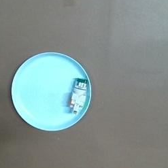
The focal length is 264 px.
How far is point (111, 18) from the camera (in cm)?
60.0
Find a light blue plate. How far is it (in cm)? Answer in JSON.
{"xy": [43, 93], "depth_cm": 62.7}
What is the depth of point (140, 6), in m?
0.594
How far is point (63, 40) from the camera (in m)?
0.610
